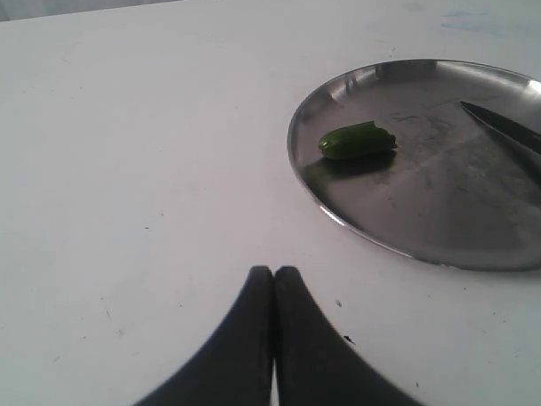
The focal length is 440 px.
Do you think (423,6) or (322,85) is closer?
(322,85)

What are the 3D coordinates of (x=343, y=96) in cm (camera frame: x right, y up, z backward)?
(7.0, 10.3, -42.0)

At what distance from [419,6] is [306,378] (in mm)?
644

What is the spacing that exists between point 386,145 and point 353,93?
3.80 inches

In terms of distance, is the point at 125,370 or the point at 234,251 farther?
the point at 234,251

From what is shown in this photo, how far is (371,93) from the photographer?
0.424 metres

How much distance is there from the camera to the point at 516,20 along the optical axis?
541 millimetres

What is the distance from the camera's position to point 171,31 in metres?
0.585

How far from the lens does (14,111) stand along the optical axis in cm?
44.5

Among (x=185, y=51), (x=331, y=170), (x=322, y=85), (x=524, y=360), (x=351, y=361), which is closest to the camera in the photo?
(x=351, y=361)

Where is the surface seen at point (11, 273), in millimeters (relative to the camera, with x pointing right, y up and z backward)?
(-168, -45, -288)

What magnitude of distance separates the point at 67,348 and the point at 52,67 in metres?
0.392

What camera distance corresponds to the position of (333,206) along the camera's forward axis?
317 mm

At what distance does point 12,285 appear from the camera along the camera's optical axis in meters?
0.281

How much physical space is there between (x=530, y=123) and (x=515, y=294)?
0.184 m

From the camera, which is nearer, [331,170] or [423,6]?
[331,170]

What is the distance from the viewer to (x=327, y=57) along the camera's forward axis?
1.642 feet

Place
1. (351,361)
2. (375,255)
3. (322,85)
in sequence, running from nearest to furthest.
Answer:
(351,361), (375,255), (322,85)

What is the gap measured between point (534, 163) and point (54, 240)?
14.10 inches

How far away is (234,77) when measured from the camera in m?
0.478

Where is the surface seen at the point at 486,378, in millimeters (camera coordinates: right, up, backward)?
(107, -87, -224)

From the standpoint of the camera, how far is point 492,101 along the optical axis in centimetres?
40.2

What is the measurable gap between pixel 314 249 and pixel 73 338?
0.497 feet
